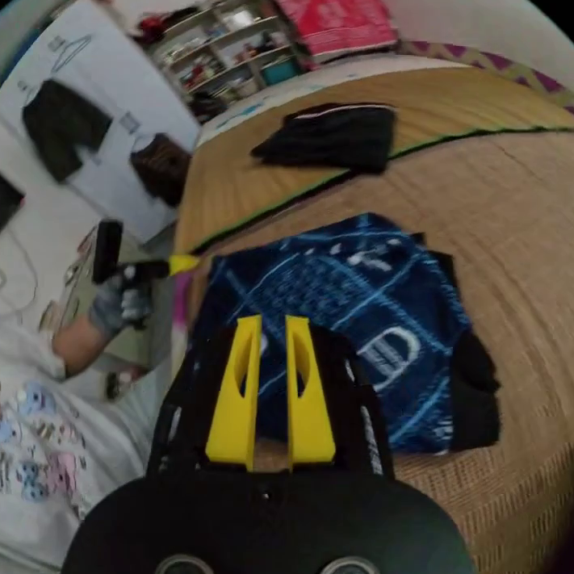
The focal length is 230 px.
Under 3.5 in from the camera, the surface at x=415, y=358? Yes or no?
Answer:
No
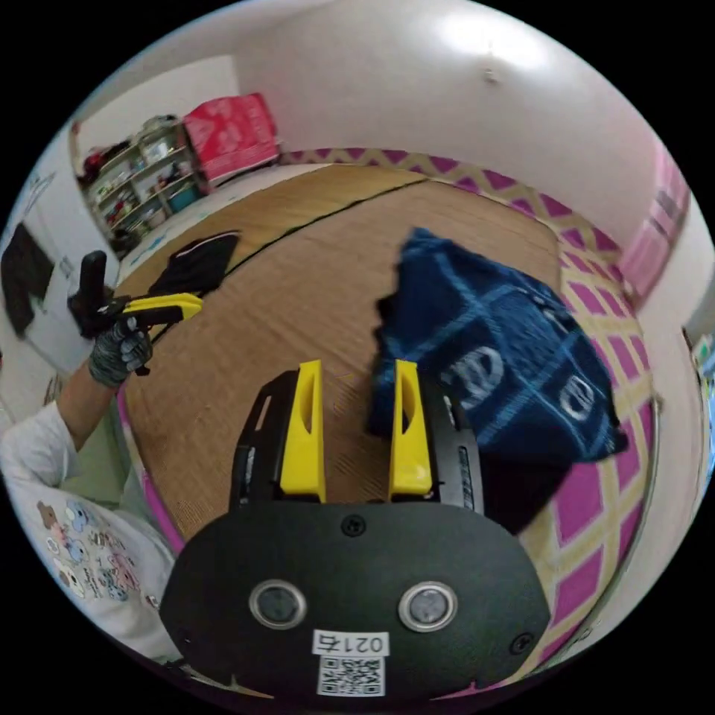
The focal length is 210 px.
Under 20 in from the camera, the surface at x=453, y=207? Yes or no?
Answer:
No
